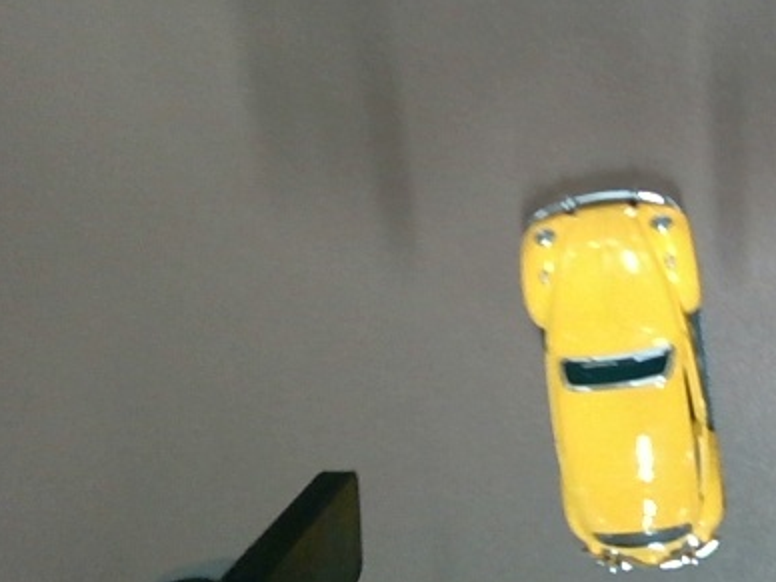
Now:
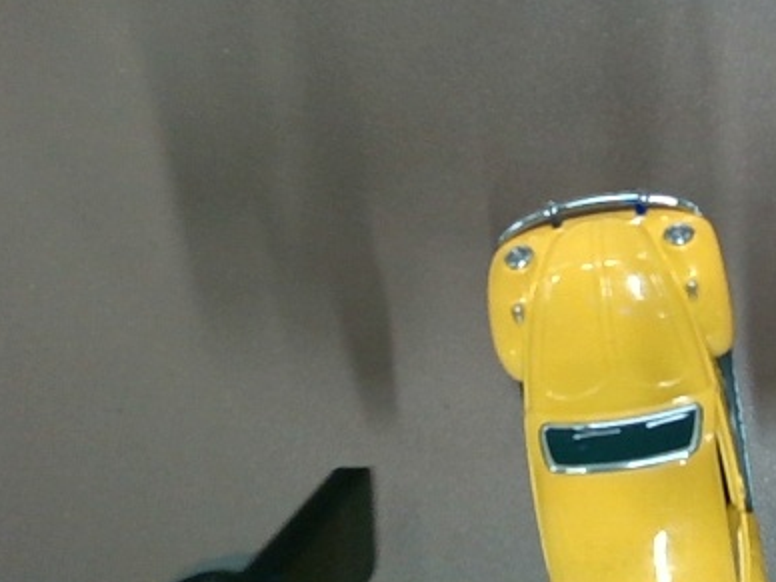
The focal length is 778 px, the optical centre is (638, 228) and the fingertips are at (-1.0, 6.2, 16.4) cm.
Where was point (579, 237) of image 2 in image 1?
[589, 223]
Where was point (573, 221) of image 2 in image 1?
[584, 211]
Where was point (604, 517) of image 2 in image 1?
[603, 423]
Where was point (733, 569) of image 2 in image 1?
[695, 466]
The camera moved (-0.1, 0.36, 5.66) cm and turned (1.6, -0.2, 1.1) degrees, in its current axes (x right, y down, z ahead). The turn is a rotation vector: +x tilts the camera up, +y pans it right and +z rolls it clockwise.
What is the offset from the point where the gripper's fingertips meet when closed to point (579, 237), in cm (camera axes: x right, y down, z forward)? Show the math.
In image 1: (589, 223)
Lens distortion: small, but the shift is too small to rely on once the turn is undone
Estimated depth ~ 14.5 cm
Right of the camera = (x - centre x) * depth / focal length = (579 - 638) * 14.5 / 778 = -1.1 cm
Down from the camera = (y - centre y) * depth / focal length = (237 - 228) * 14.5 / 778 = 0.2 cm
Offset = (right, down, depth) - fingertips = (-1.1, 0.2, 14.5) - (-1.0, 6.2, 16.4) = (-0.1, -6.0, -1.9) cm
Is that point where the fingertips would close? no
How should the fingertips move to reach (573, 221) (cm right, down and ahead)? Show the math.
In image 1: (584, 211)
Lens distortion: small
Corrected for the turn = (584, 211) rotated by (-1.6, 0.2, -1.1) degrees = (587, 234)
Shift in x = 587 - 573 = 14 px
Pixels from centre = 587 - 638 = -51 px
Depth = (focal length * move right - pixels from centre * move ahead) / shift = (778 * (-0.1) - (-51) * 5.66) / 14 = (-77.8 - (-288.66)) / 14 = 210.86 / 14 = 15.1 cm
Right of the camera = (x - centre x) * depth / focal length = (573 - 638) * 15.1 / 778 = -1.3 cm
Down from the camera = (y - centre y) * depth / focal length = (221 - 228) * 15.1 / 778 = -0.1 cm
Offset = (right, down, depth) - fingertips = (-1.3, -0.1, 15.1) - (-1.0, 6.2, 16.4) = (-0.3, -6.3, -1.3) cm
Is that point where the fingertips would close? no
